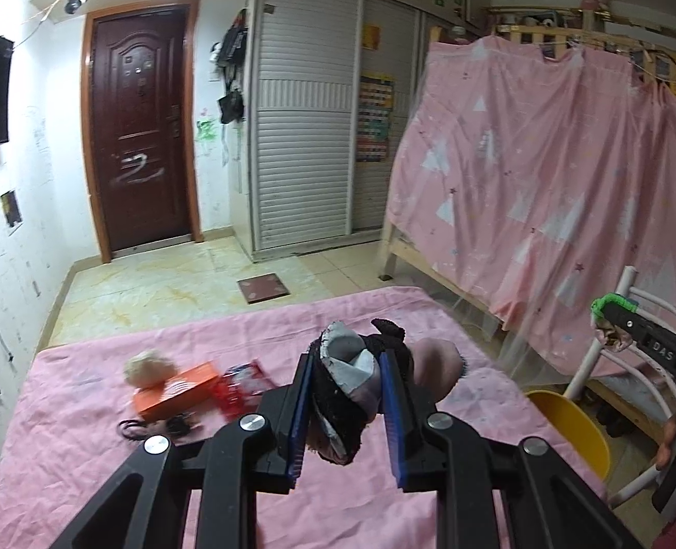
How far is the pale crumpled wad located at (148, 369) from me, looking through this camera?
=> 0.25 metres.
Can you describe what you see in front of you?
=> I see a bedroom where dark gripper jaws hold a bundle of black and pale fabric over a pink-covered bed, with a few small items on the bed and a door, a wardrobe and a pink-curtained bunk beyond.
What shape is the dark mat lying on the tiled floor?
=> It is roughly rectangular.
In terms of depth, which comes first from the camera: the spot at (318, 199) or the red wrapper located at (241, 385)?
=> The red wrapper located at (241, 385).
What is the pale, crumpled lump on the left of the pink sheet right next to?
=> The orange box
